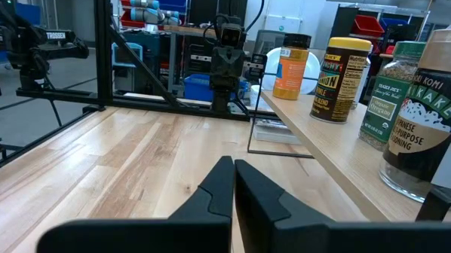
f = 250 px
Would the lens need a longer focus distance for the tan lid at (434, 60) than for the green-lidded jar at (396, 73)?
no

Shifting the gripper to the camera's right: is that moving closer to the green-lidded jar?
yes

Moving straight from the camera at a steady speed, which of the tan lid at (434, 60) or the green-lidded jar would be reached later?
the green-lidded jar

